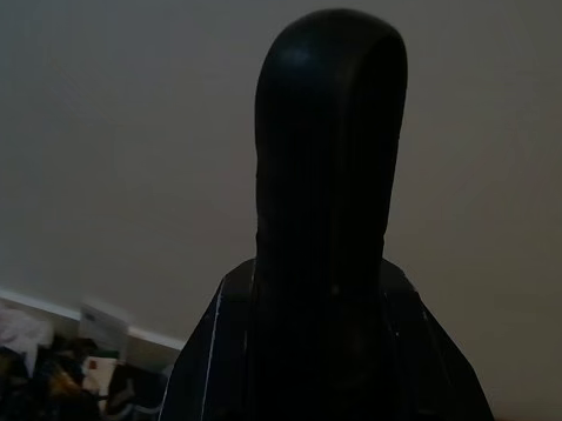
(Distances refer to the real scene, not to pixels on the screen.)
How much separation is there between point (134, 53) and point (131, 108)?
0.07 metres

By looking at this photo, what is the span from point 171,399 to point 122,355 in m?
0.80

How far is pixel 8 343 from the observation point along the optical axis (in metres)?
0.78

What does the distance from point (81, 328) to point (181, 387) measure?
81.1 cm

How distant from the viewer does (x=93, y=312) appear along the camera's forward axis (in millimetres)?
777

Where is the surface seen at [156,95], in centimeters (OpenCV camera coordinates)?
(-13.3, -12.4, 50.3)

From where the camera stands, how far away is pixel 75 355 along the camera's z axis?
0.75 m

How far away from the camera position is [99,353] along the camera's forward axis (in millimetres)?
775

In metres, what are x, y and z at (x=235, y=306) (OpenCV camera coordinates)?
(-0.007, 0.015, 0.077)

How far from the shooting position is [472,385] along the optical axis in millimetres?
67

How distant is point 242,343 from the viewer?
6.9 cm

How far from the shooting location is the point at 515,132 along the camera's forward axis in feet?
1.42

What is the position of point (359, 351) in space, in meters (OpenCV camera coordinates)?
(0.012, 0.021, 0.073)

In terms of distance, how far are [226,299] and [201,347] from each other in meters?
0.01

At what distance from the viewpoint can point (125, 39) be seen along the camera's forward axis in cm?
47.4

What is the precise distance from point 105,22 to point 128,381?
572 millimetres

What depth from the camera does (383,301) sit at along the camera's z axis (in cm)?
7.8
